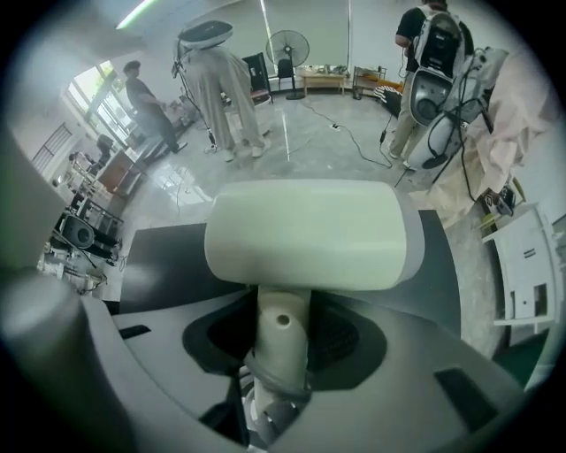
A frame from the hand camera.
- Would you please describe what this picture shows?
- A wide fisheye view shows a pale rounded cylindrical robot part in the foreground, with people, a standing fan, cables and assorted equipment in a bright room with a shiny floor behind it.
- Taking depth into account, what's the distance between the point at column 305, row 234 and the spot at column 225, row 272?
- About 5.5 centimeters
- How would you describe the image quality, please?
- Hazy and slightly soft, with dark corners.
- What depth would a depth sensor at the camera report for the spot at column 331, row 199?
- About 7.5 centimeters
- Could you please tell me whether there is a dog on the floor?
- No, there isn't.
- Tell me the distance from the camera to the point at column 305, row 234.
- About 7.4 centimeters
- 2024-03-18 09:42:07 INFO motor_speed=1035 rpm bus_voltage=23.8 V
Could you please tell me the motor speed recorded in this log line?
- The recorded motor speed is 1035 rpm.
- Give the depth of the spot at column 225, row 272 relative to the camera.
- About 7.8 centimeters
